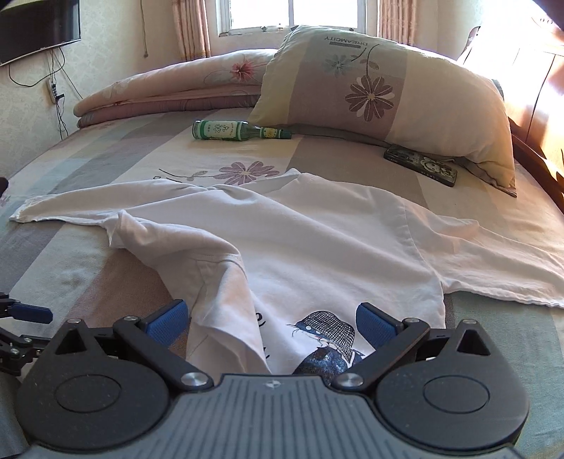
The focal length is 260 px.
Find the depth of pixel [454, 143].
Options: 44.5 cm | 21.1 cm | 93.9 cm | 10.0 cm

44.5 cm

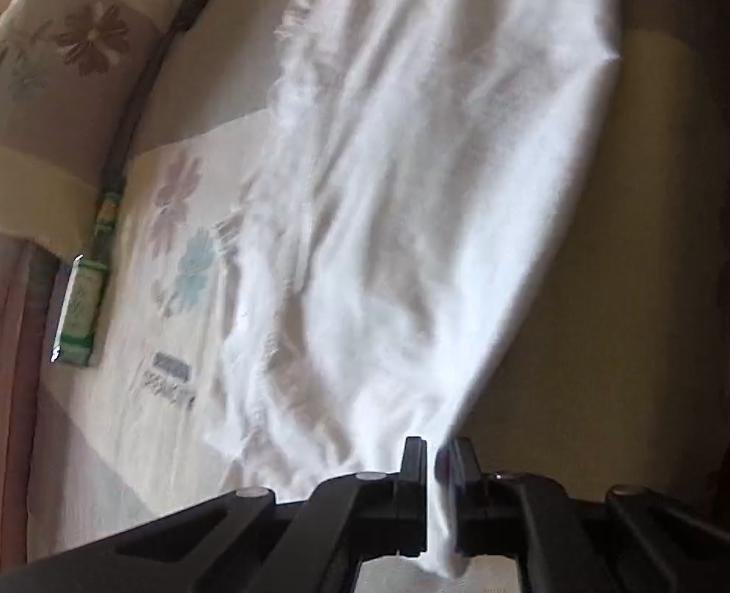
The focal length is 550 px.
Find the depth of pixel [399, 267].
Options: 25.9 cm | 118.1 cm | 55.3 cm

25.9 cm

